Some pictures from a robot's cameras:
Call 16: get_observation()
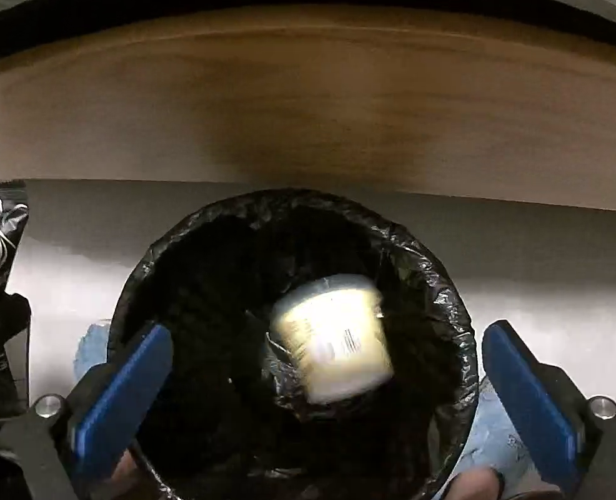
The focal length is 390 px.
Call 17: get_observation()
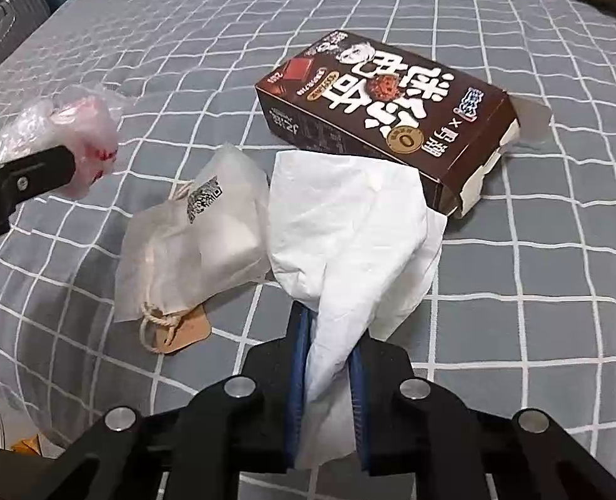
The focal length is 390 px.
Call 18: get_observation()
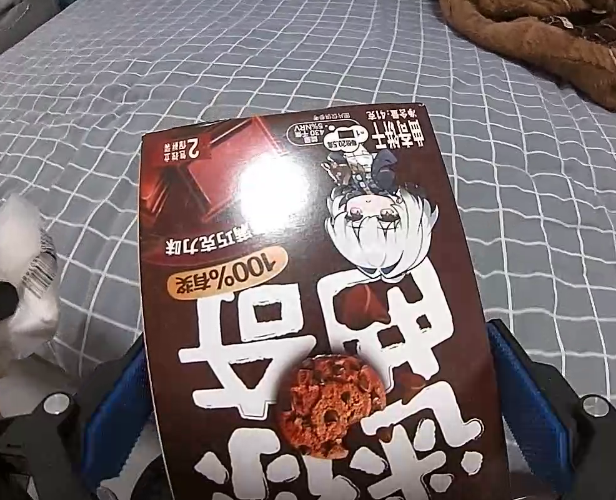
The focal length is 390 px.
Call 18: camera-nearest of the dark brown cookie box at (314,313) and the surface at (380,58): the dark brown cookie box at (314,313)
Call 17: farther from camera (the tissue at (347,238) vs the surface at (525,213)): the surface at (525,213)
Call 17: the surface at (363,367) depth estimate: 9 centimeters
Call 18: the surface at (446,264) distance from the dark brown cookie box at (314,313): 4 centimeters
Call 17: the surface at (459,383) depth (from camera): 17 centimeters
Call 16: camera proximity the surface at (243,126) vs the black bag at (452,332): the surface at (243,126)
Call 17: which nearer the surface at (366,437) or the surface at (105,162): the surface at (366,437)
